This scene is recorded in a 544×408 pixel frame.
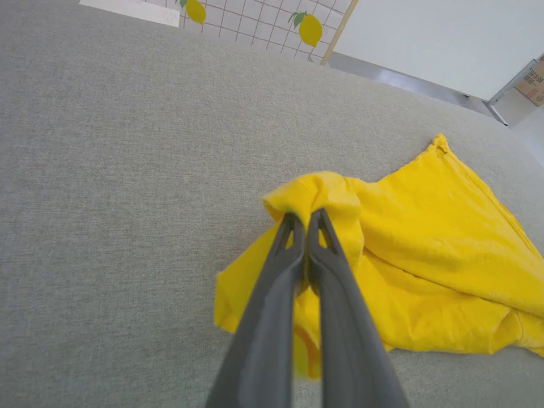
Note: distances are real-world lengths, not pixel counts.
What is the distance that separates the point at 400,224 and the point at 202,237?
0.584 ft

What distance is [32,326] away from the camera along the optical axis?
6.17 inches

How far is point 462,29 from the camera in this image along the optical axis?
1.04 meters

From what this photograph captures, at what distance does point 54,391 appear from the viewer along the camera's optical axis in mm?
148

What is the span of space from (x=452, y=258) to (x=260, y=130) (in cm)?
21.9

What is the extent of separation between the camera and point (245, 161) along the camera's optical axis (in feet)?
0.82

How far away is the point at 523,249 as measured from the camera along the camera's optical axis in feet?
0.99

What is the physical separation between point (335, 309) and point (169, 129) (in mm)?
224

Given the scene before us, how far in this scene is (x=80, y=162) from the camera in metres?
0.21

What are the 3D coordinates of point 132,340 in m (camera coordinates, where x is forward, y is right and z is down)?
(0.167, -0.081, 0.080)

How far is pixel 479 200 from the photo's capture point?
0.33 metres

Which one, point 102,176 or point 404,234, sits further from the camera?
point 404,234

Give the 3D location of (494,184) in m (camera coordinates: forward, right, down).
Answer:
(0.388, 0.339, -0.030)

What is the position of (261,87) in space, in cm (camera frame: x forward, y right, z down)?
(31.8, -1.2, -13.6)

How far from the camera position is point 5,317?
6.10 inches

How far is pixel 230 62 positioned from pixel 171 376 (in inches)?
12.49

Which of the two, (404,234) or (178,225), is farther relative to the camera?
(404,234)

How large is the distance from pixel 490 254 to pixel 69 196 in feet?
1.21

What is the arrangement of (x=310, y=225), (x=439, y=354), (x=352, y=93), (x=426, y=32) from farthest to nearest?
(x=426, y=32) > (x=352, y=93) > (x=439, y=354) > (x=310, y=225)

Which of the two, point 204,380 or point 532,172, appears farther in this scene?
point 532,172

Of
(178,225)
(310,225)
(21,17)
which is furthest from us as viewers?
(21,17)

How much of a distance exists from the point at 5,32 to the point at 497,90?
6.275 feet

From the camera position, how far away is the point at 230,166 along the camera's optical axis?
0.795 ft
